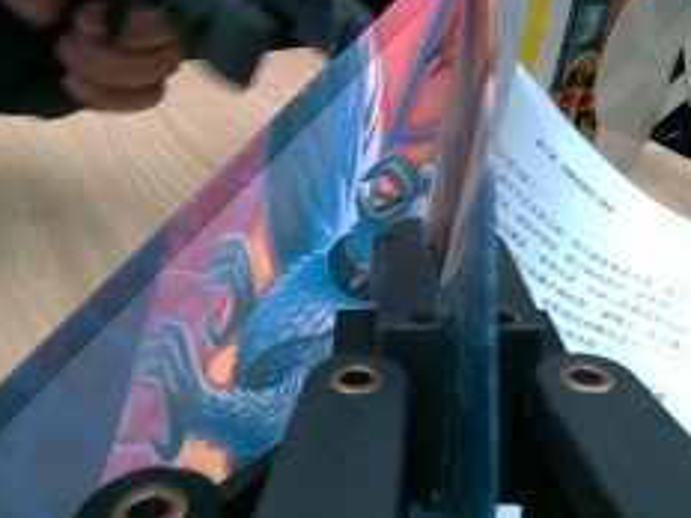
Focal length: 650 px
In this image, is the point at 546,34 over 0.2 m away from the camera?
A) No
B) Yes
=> B)
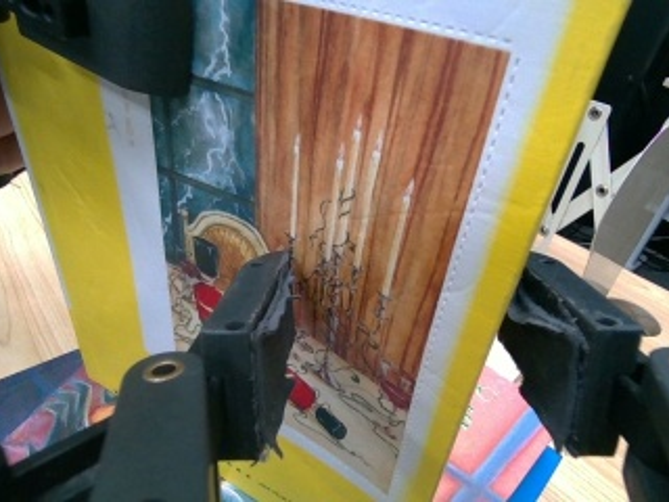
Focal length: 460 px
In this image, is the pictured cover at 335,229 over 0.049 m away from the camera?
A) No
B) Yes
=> B)
